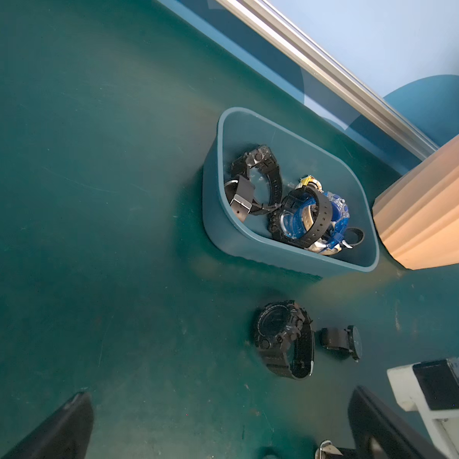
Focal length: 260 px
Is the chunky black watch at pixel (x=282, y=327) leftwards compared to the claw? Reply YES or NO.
NO
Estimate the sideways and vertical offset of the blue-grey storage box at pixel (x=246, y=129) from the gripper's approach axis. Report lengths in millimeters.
30 millimeters to the right and 60 millimeters up
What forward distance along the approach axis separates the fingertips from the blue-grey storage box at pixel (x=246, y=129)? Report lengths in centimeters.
26.5 centimeters
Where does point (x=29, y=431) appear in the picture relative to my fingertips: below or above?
below
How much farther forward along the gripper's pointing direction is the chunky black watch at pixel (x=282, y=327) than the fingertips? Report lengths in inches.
4.7 inches
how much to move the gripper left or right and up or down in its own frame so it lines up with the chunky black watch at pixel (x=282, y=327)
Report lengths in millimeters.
57 millimeters to the right and 91 millimeters down
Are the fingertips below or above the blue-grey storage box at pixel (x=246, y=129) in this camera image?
below
